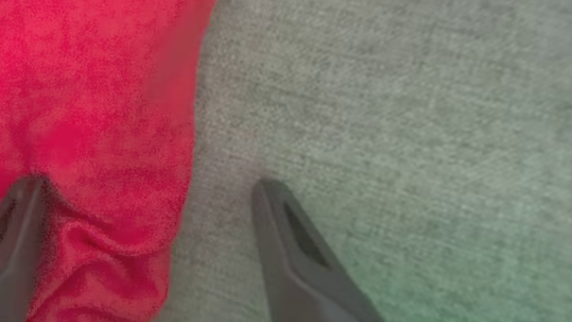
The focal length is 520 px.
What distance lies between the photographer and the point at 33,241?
85mm

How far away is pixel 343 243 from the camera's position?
10.4 cm

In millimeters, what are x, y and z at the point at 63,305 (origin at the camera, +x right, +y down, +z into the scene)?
(-41, 28, 95)

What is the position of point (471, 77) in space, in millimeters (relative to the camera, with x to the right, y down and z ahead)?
(33, -16, 106)

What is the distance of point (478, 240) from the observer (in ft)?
0.34

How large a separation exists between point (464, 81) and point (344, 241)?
0.120ft

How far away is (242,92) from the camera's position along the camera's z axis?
0.11 meters

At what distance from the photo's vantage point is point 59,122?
0.291ft

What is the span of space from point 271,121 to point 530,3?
0.169ft

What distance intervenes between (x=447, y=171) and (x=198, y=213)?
0.05m

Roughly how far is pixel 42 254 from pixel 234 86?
50mm

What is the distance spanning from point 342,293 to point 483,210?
0.04 m

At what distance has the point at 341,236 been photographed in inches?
4.11

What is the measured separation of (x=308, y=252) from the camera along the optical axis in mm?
90

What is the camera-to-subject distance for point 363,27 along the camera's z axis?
4.23 inches

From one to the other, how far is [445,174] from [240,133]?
37 millimetres

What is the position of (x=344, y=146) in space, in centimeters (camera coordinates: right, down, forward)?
(1.0, -0.3, 10.6)

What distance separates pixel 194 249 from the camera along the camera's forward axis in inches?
4.12
